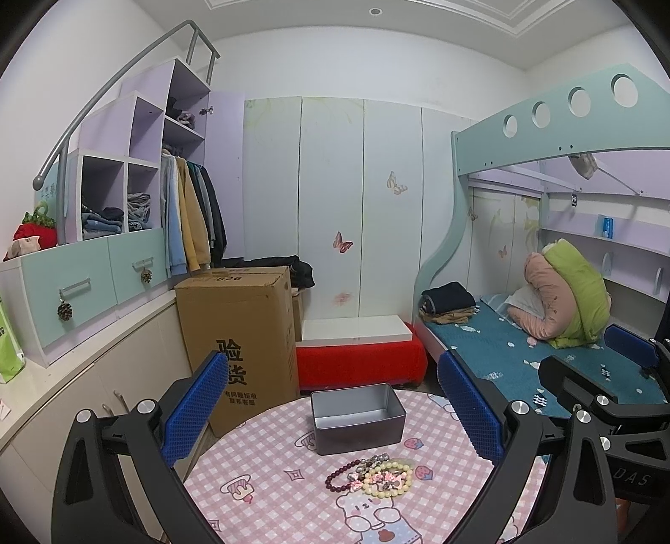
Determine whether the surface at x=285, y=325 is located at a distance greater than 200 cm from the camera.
No.
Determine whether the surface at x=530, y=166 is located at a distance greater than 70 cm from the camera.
Yes.
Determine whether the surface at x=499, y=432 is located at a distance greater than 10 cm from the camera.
No.
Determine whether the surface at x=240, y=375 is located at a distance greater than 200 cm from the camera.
No.
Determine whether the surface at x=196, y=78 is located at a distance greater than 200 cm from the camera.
No.
